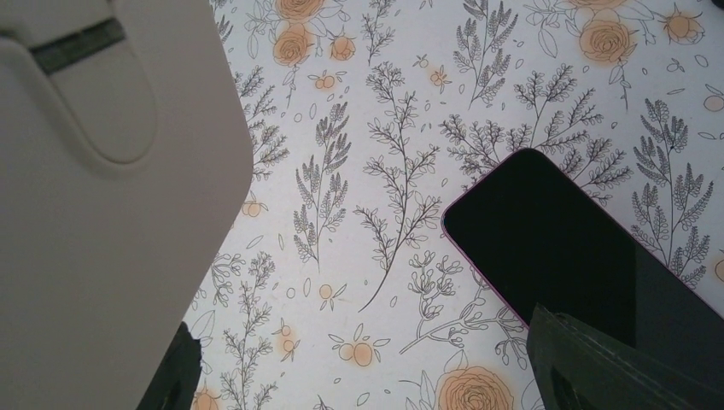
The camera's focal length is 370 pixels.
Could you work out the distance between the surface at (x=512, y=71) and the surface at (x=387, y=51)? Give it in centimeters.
8.1 centimeters.
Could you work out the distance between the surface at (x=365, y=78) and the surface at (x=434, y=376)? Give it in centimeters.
18.8 centimeters.
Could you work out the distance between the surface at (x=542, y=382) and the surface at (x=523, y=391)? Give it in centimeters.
11.3 centimeters.
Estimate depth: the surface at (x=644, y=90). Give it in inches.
8.0 inches.
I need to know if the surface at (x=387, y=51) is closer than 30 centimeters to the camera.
Yes.
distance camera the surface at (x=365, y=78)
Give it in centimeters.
24.4 centimeters.
